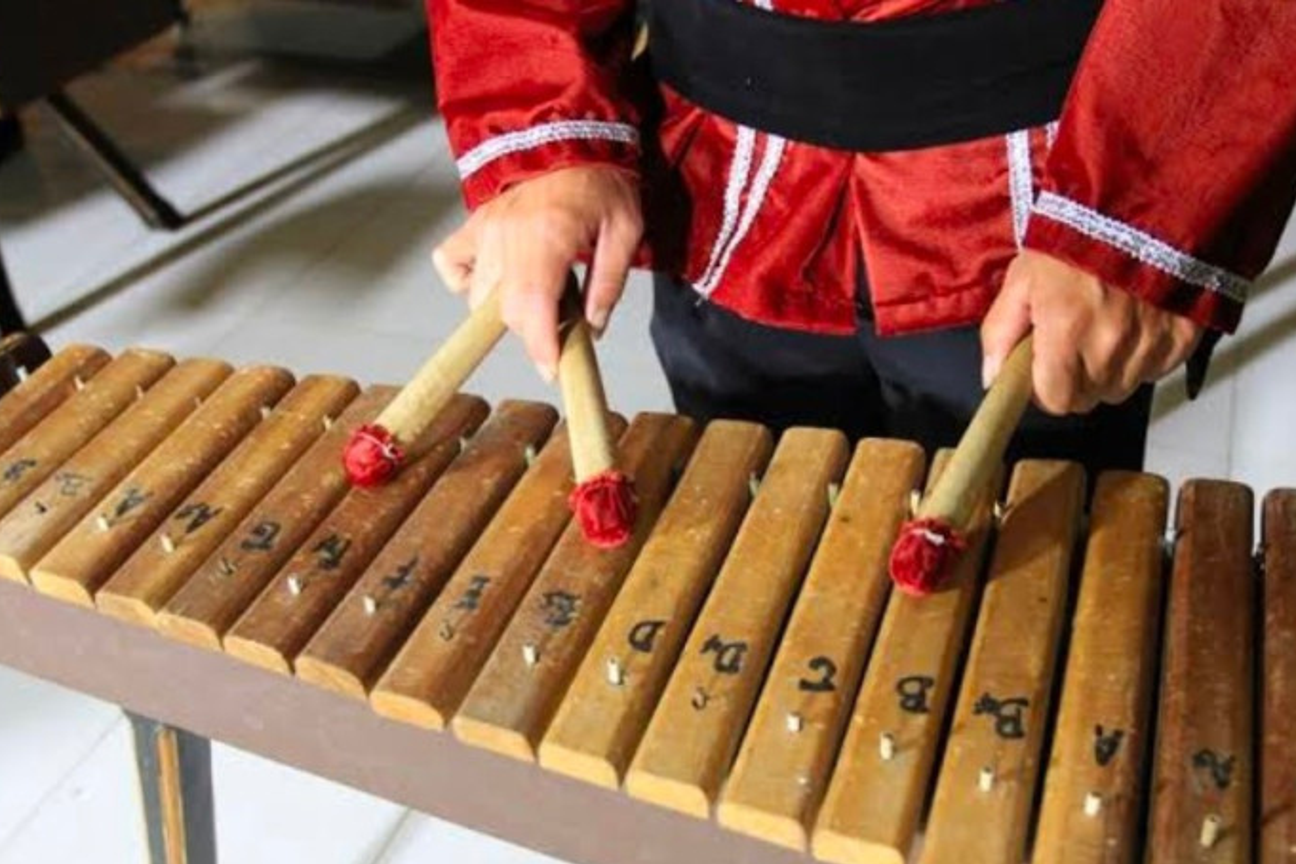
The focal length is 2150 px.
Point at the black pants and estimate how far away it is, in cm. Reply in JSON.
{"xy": [864, 385], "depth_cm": 137.4}
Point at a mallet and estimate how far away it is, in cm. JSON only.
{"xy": [962, 482], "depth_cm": 109.4}
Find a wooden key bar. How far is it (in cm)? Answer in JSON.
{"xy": [903, 714], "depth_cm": 105.5}
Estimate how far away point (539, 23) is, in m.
1.270
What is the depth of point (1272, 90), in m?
1.082
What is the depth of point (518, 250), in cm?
122.9
